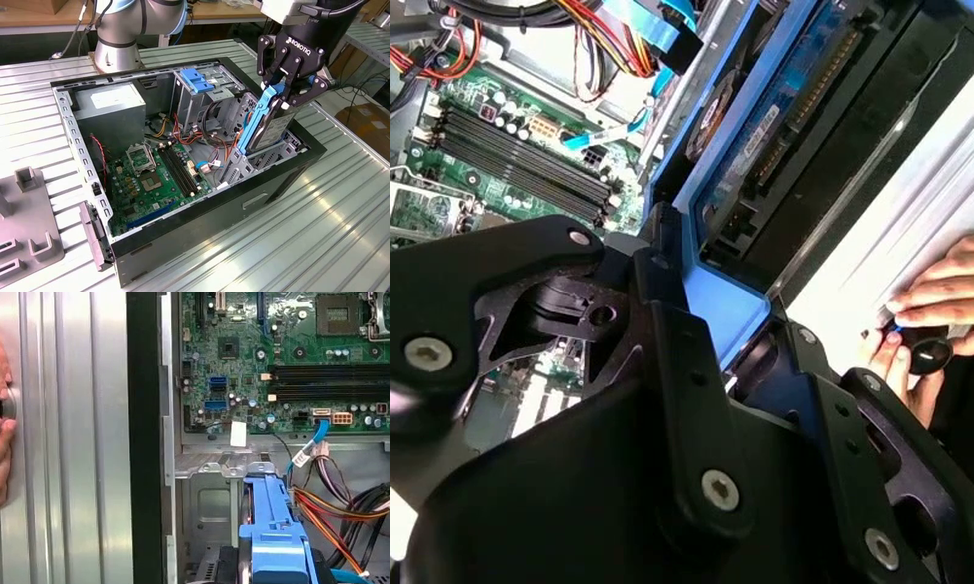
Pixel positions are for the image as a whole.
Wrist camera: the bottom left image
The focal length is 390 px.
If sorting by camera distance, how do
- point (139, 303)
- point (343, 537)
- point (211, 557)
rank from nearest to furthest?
point (139, 303)
point (343, 537)
point (211, 557)

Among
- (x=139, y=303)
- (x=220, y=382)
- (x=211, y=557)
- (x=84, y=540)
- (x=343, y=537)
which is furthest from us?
(x=84, y=540)

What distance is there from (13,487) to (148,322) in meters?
0.296

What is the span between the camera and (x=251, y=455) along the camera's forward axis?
337 mm

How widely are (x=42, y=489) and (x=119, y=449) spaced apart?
0.096 meters

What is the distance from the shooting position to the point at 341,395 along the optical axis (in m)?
0.365

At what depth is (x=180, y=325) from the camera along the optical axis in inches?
15.27

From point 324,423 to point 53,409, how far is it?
0.287 meters

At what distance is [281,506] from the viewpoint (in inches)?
6.77

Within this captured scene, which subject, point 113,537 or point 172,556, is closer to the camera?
point 172,556

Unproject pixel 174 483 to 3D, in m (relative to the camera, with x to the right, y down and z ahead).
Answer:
(-0.012, 0.029, 0.247)

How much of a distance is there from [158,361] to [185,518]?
0.221 metres

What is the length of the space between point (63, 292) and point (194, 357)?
0.164m

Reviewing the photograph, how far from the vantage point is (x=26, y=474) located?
0.443m

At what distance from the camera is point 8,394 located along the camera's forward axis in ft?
1.402

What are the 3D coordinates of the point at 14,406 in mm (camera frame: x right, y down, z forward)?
(-194, -34, 438)

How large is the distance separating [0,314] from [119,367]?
144mm

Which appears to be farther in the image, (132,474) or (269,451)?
(269,451)

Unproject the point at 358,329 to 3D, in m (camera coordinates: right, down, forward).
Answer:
(0.161, -0.108, 0.360)

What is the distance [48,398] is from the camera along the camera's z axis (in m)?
0.433

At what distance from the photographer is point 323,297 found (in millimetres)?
363

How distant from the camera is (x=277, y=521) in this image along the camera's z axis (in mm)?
152

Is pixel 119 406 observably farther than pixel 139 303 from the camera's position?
Yes
